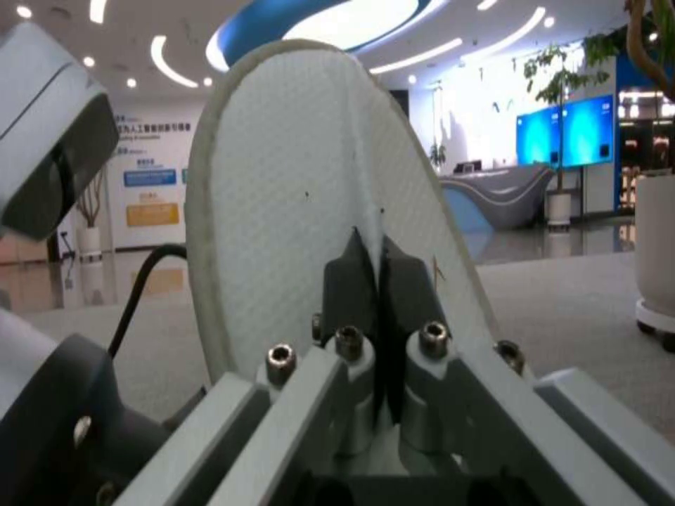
From the camera's point of view, is point 657,296 or point 62,392 farther away? Probably point 657,296.
Tell me how far into the scene point 513,330 sits, measured from the camera. Roughly is fine. Maybe 140cm.
How far does the camera sit from point 659,280? Roughly is fine. I'd estimate 125cm.
